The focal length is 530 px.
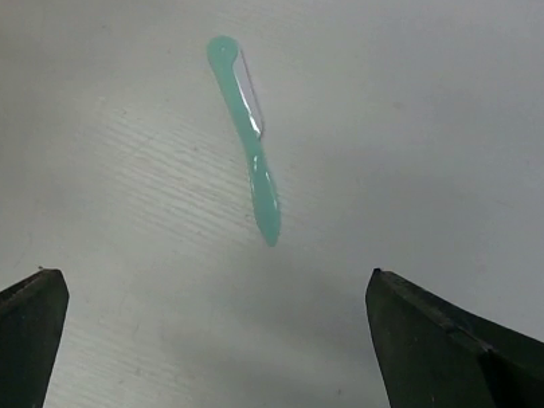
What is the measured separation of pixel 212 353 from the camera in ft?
0.82

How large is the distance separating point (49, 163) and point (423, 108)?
18.6cm

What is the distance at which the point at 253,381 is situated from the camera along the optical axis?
0.823 ft

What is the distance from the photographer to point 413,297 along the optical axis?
120mm

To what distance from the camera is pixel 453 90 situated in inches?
10.55

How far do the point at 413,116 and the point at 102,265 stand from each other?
0.17 m

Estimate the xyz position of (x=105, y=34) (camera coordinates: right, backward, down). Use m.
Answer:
(-0.084, -0.260, -0.086)

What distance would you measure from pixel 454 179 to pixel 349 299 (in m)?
0.08

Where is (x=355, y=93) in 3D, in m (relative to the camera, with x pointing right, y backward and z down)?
(0.040, -0.265, -0.054)

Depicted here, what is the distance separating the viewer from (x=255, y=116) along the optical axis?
10.27 inches

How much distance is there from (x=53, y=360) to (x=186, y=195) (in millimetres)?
133

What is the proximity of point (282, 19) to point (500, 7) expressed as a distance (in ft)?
0.35

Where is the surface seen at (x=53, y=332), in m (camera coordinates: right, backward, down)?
(-0.056, -0.131, 0.033)

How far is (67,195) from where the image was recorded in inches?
9.95

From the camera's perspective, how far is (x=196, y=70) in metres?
0.26

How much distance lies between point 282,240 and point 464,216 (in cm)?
8.7

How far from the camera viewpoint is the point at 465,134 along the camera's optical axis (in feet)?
0.88

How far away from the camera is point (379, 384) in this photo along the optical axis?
0.834 feet
